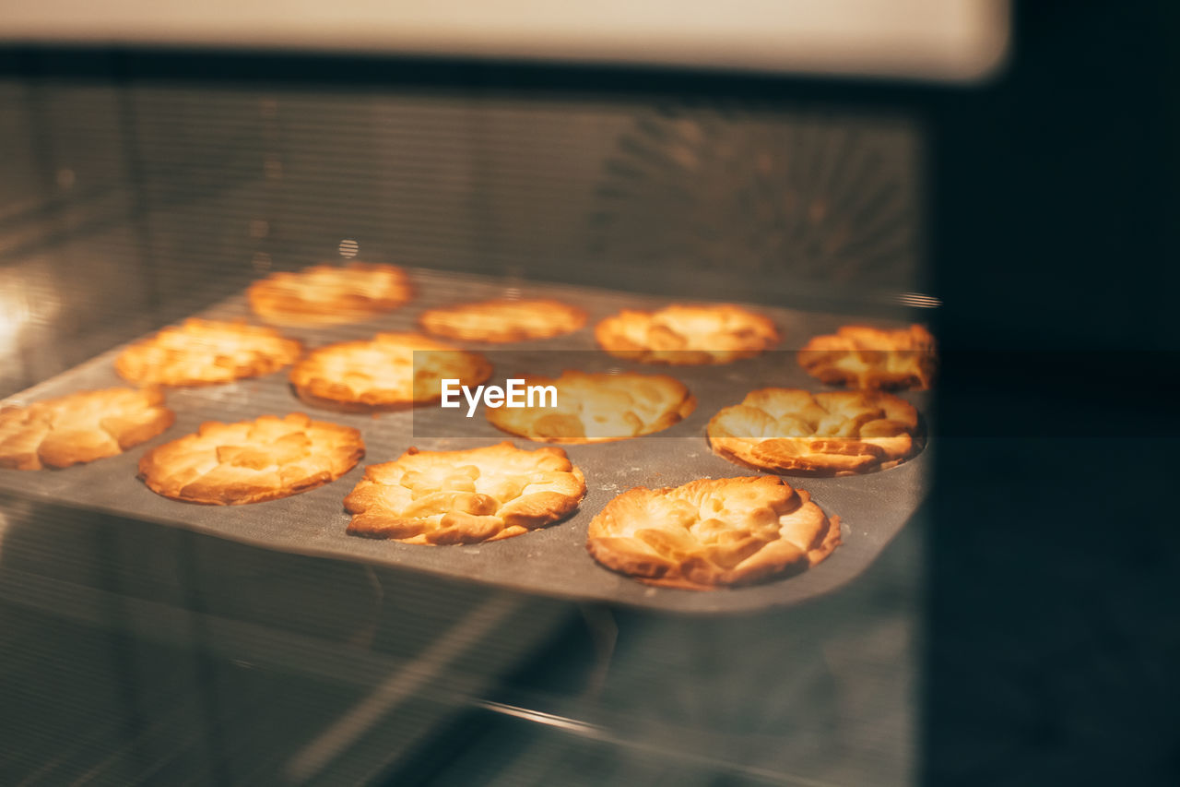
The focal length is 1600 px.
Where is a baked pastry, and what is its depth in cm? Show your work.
Position in the image: (712, 531)
Opposite edges: (586, 539), (839, 527)
Size in the image = sqrt((839 - 586)^2 + (539 - 527)^2) = 253 px
Actual size ≈ 7.5 cm
Depth = focal length * actual size / size in the image = 1600 * 7.5 / 253 = 47.4 cm
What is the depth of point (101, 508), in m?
0.510
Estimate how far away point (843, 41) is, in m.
0.445
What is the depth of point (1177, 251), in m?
0.420
